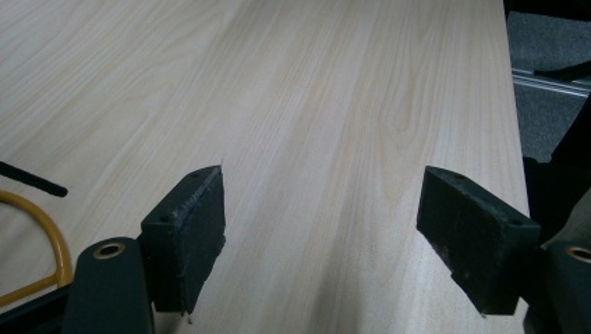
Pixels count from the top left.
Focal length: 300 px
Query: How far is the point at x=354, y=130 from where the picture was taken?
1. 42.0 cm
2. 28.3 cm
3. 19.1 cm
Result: 3.
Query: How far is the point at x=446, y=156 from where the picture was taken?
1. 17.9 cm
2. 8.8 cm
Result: 1.
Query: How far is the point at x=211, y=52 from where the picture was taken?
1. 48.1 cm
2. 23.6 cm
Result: 2.
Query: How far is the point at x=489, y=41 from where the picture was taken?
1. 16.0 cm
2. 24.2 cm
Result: 2.
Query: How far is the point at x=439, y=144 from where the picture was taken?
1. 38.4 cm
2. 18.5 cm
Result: 2.
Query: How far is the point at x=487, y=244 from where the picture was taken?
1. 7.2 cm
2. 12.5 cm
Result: 1.
